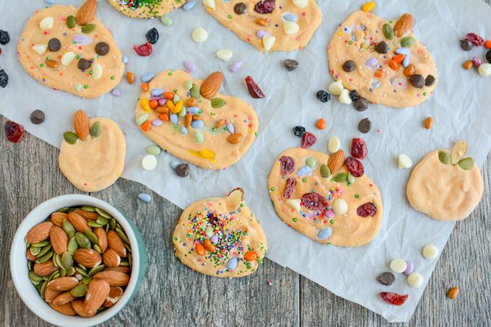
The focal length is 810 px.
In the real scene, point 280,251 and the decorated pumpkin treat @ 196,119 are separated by 11.0 centimeters, point to point.
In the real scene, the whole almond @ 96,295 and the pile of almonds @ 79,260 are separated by 2.8 centimeters, point to point.
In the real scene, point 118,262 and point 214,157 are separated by 10.0 centimeters, point to point.
